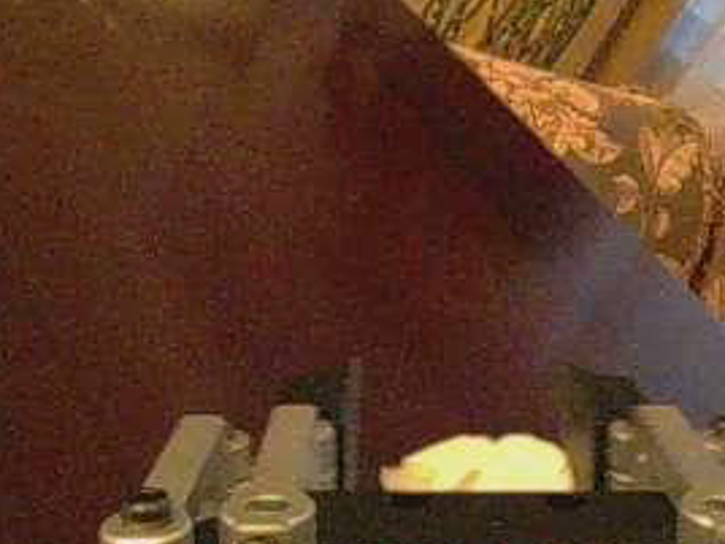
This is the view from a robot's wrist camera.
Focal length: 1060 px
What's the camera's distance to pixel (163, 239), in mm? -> around 282 millimetres
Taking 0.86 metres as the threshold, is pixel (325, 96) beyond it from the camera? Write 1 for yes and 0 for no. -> 0
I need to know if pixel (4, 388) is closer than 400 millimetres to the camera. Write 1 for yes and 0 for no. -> 1
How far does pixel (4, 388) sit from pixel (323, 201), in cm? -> around 14.6 centimetres
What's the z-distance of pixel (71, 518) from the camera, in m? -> around 0.196 metres
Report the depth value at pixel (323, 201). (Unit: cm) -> around 34.0 centimetres
